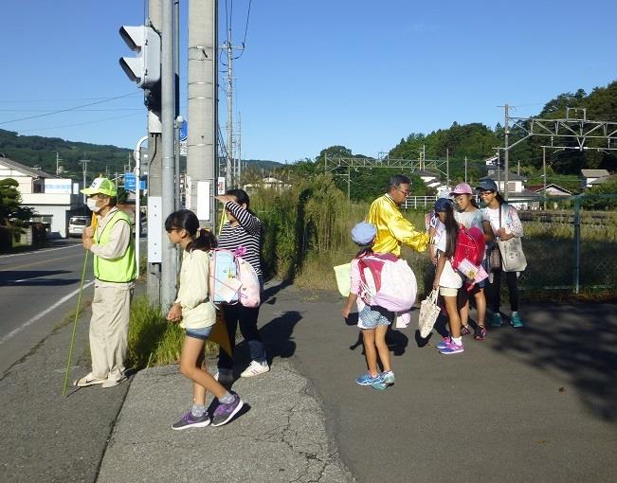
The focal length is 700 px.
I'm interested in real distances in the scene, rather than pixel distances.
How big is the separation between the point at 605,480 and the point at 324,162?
38927 millimetres

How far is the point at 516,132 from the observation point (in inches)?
2805

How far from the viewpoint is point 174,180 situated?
25.3 ft

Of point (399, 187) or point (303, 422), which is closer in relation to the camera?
point (303, 422)

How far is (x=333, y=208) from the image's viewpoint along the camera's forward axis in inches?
593

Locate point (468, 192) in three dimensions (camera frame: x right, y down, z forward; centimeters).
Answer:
(180, -55, 789)

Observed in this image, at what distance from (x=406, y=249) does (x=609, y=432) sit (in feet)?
35.4

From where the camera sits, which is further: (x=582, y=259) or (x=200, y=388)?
(x=582, y=259)

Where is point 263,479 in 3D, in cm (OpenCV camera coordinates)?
(-26, 141, 416)

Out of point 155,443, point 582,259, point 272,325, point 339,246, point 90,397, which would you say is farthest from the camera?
point 339,246

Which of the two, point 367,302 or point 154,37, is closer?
point 367,302

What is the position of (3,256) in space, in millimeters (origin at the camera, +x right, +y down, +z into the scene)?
(-14097, 679, 32469)

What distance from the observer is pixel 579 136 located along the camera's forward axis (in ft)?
109

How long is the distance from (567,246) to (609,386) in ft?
21.4

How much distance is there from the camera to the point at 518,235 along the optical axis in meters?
8.41

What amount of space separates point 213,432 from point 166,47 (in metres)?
4.44

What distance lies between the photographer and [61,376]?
21.9 ft

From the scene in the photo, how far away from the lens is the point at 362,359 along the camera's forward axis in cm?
709

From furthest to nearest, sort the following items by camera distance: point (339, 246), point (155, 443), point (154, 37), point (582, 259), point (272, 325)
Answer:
point (339, 246) > point (582, 259) > point (272, 325) > point (154, 37) > point (155, 443)

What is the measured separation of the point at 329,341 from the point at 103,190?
310 centimetres

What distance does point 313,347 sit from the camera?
7.71 metres

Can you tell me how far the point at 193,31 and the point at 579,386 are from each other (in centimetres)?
582

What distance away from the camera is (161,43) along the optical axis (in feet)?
25.4
